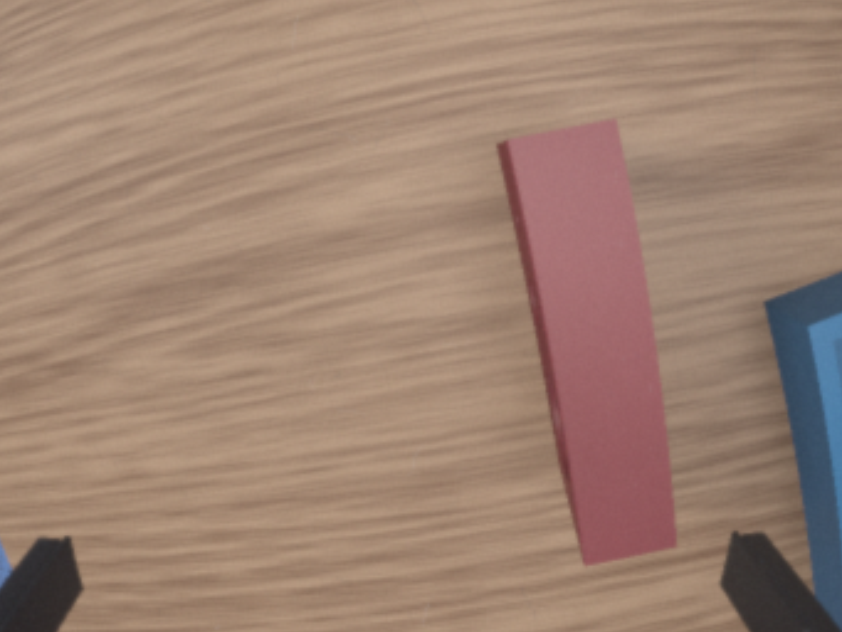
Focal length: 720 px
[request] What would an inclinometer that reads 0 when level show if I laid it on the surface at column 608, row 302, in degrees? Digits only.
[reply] 0
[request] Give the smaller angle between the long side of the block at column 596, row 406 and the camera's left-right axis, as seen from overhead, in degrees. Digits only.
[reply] 77
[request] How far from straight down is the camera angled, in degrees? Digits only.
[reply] 13
